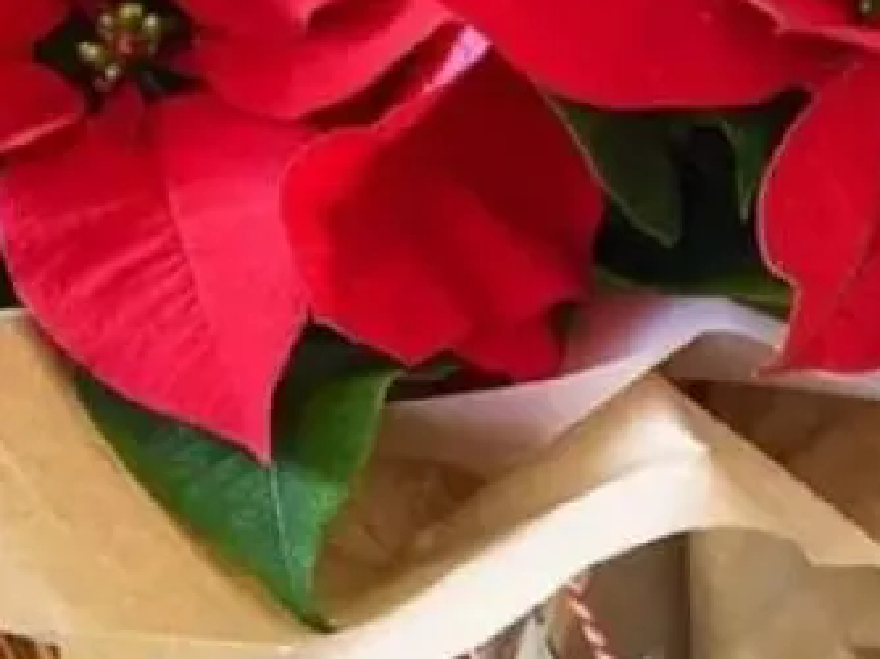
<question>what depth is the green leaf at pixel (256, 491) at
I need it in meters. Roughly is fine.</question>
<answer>1.03 m</answer>
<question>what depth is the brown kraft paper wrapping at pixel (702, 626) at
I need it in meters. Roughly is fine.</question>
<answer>1.09 m</answer>
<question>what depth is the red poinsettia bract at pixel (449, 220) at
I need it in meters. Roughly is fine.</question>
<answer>1.04 m</answer>
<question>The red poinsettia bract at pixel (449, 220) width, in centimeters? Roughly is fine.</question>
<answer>6 cm</answer>
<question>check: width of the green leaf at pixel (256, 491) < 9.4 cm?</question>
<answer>Yes</answer>
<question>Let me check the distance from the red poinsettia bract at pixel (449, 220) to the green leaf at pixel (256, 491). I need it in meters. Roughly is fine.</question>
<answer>0.07 m</answer>
